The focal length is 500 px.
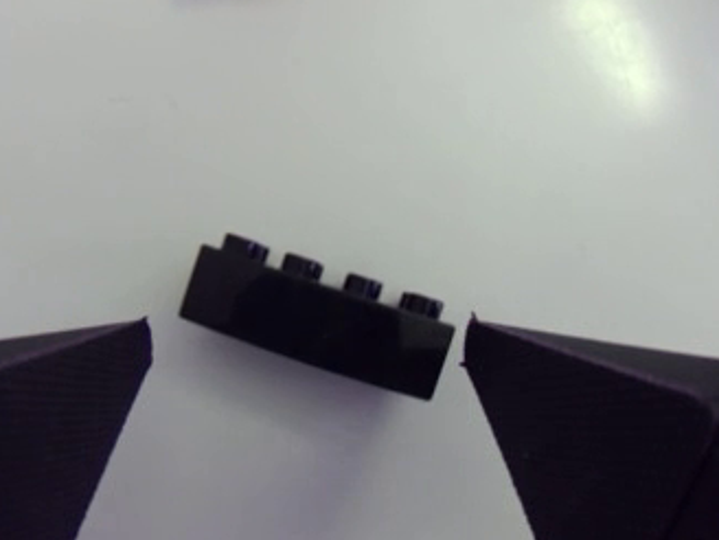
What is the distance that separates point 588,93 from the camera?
14.7cm

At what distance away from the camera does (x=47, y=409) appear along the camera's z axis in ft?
0.215

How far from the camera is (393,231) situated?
0.145 meters

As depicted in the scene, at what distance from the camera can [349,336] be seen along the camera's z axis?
113 millimetres

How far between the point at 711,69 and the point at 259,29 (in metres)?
0.174

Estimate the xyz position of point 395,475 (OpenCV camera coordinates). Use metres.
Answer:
(0.012, 0.063, 0.143)

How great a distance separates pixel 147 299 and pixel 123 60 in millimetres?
82

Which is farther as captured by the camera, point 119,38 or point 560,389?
point 119,38

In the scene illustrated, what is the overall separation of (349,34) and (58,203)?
112mm

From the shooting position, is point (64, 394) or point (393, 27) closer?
point (64, 394)

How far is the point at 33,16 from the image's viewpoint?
0.473 ft

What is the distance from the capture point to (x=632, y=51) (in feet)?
0.486

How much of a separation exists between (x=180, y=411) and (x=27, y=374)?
0.087 meters

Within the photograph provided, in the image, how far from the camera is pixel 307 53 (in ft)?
0.478

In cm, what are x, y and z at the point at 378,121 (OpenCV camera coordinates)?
(0.6, -4.4, 14.6)

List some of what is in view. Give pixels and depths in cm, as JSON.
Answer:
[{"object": "black brick", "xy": [316, 317], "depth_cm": 11.3}]

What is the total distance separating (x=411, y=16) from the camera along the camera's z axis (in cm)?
14.7
